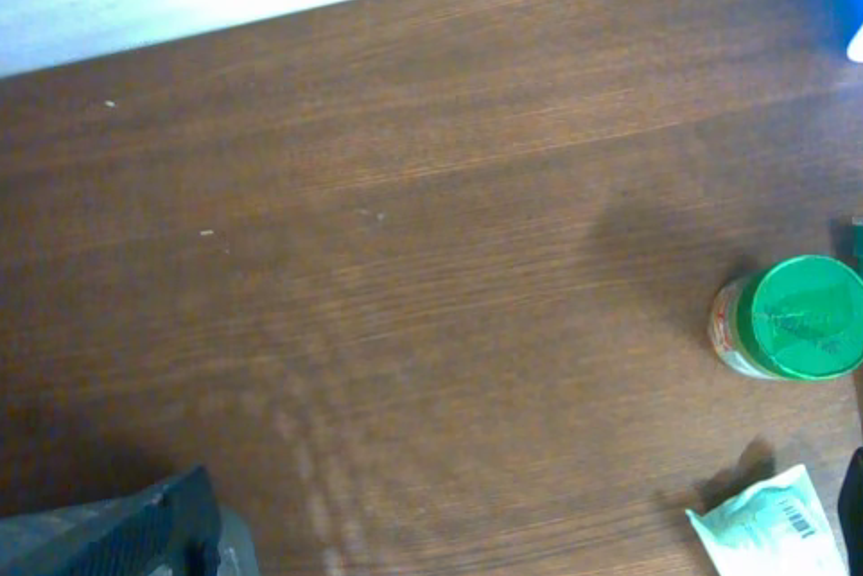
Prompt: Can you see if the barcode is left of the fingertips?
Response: No.

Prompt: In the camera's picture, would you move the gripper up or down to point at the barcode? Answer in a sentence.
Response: Judging by the wrist camera, the tool tip reaches alignment with the barcode by moving down.

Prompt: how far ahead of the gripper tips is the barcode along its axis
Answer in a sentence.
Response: For the fingertips to be even with the barcode, the arm must advance 0.180 meters.

